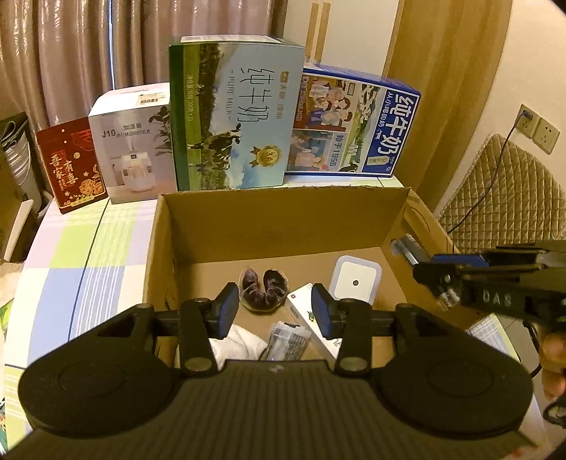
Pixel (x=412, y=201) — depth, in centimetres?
34.3 cm, roughly.
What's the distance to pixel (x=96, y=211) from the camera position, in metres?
It's about 0.410 m away.
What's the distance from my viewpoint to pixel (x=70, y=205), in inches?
Estimated at 15.3 in.
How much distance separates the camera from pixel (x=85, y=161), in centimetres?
Estimated at 36.3 cm.
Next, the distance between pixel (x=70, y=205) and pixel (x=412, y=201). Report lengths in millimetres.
They're about 587 mm apart.
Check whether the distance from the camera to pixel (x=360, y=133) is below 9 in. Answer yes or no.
no
